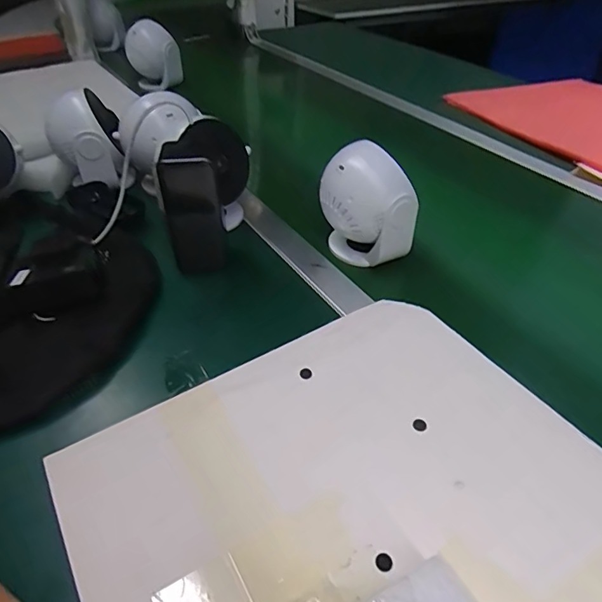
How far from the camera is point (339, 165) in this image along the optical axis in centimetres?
48.9

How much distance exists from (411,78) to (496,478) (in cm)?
132.5

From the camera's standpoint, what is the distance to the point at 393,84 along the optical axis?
140.4 cm

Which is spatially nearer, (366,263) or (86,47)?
(366,263)

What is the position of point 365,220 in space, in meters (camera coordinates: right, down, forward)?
(0.066, -0.083, 0.490)

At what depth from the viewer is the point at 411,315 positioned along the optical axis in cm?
45.8

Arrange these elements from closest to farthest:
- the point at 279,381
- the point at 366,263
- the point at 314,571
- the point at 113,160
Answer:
1. the point at 314,571
2. the point at 279,381
3. the point at 366,263
4. the point at 113,160

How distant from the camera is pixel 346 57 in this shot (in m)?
1.396

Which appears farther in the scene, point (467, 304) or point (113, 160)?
point (467, 304)

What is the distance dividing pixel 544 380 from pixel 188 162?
1000 millimetres

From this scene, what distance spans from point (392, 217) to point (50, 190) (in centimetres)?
46.8

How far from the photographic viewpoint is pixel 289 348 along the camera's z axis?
431 millimetres

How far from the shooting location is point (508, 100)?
93.5 cm

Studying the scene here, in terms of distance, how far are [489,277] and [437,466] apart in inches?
36.03

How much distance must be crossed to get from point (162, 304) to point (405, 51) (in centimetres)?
124.5

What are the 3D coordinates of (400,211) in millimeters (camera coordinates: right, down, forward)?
(100, -91, 479)

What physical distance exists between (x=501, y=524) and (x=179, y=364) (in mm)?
275

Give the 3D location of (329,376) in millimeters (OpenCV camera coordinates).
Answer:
(25, 64, 403)

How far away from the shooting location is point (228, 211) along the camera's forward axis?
0.599 metres

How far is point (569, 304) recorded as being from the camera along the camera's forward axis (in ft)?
3.555

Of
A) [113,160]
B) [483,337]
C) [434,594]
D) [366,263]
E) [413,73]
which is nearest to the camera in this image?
[434,594]

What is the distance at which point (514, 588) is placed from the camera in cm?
28.1

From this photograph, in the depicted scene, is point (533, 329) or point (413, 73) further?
point (413, 73)
